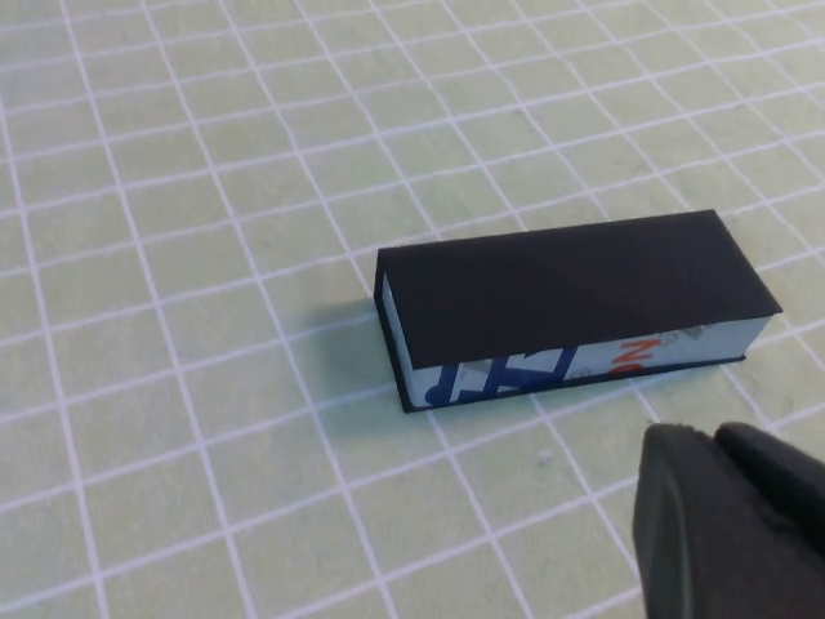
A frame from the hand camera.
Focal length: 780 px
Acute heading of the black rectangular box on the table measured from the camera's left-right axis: 13°
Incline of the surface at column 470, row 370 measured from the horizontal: 87°
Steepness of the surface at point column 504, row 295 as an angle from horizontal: 2°
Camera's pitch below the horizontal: 51°
